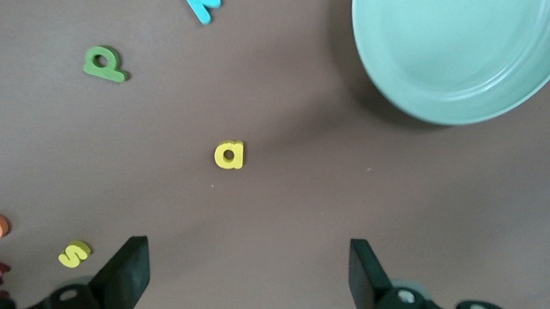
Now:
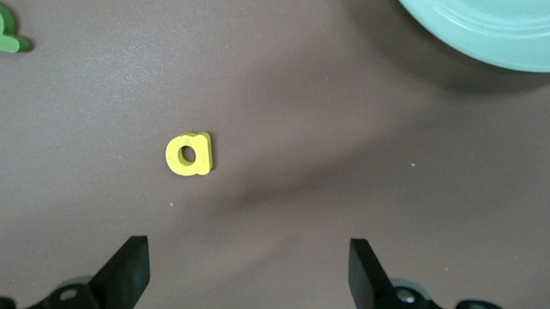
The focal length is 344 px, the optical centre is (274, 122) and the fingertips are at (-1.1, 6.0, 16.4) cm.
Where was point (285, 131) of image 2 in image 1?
[291, 144]
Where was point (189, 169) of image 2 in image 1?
[229, 164]
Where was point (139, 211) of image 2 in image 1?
[191, 190]
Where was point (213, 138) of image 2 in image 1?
[245, 145]
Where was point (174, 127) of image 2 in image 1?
[222, 137]
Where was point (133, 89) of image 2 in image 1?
[196, 110]
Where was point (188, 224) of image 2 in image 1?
[223, 201]
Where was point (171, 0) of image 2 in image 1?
[228, 56]
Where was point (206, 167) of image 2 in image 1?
[240, 163]
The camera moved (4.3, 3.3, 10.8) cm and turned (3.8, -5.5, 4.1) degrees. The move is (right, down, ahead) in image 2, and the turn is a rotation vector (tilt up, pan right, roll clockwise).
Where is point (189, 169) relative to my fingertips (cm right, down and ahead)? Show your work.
In image 1: (229, 164)
Lens distortion: small
With the camera's turn undone = (229, 164) rotated by (-3.8, 5.5, -4.1) degrees = (266, 189)
Shift in x = 266 - 189 = 77 px
Pixels from centre = 266 - 274 = -8 px
Depth = (focal length · move right - pixels from centre · move ahead) / shift = (344 · 4.3 - (-8) · 10.8) / 77 = (1479.2 - (-86.4)) / 77 = 1565.6 / 77 = 20.3 cm
Right of the camera = (x - centre x) · depth / focal length = (189 - 274) · 20.3 / 344 = -5.0 cm
Down from the camera = (y - centre y) · depth / focal length = (169 - 122) · 20.3 / 344 = 2.8 cm
From the fingertips = (right, down, depth) - fingertips = (-5.0, 2.8, 20.3) - (-1.1, 6.0, 16.4) = (-3.9, -3.2, 3.9) cm
Between the fingers? no
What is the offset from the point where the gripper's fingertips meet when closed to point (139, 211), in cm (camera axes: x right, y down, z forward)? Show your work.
In image 1: (191, 190)
Lens distortion: small
With the camera's turn undone = (191, 190) rotated by (-3.8, 5.5, -4.1) degrees = (230, 217)
Shift in x = 230 - 139 = 91 px
Pixels from centre = 230 - 274 = -44 px
Depth = (focal length · move right - pixels from centre · move ahead) / shift = (344 · 4.3 - (-44) · 10.8) / 91 = (1479.2 - (-475.2)) / 91 = 1954.4 / 91 = 21.5 cm
Right of the camera = (x - centre x) · depth / focal length = (139 - 274) · 21.5 / 344 = -8.4 cm
Down from the camera = (y - centre y) · depth / focal length = (211 - 122) · 21.5 / 344 = 5.6 cm
From the fingertips = (right, down, depth) - fingertips = (-8.4, 5.6, 21.5) - (-1.1, 6.0, 16.4) = (-7.3, -0.4, 5.1) cm
Between the fingers? no
